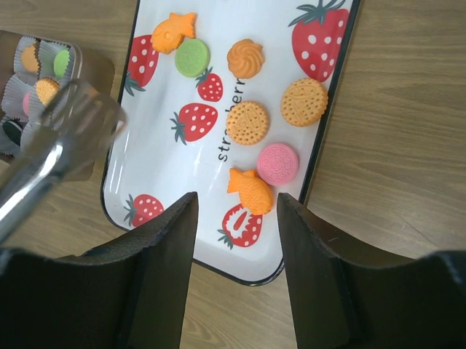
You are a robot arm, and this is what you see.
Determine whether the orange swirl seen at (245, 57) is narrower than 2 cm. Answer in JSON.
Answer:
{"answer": false}
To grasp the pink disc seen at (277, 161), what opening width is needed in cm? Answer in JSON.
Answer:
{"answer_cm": 4.4}
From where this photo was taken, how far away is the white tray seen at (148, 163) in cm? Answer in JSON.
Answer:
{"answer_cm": 36.9}
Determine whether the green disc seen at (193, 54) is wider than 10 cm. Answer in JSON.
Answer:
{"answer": false}
